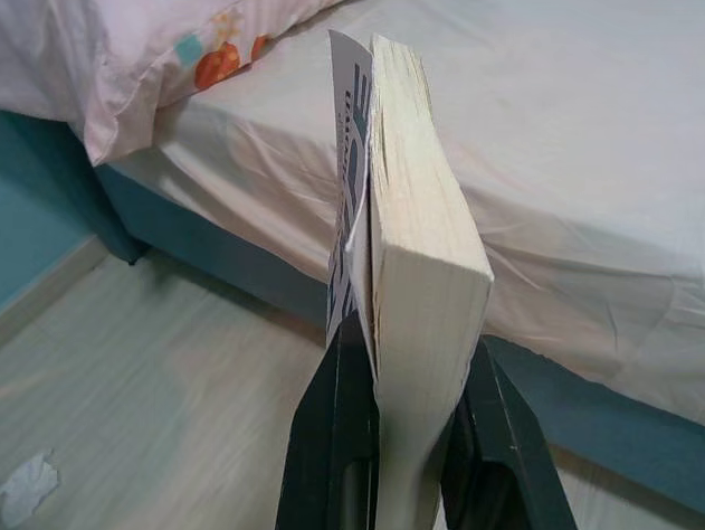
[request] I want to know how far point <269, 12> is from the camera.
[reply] About 57.2 centimeters from the camera.
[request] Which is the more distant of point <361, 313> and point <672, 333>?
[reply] Probably point <672, 333>.
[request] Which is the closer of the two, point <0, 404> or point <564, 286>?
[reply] Point <564, 286>.
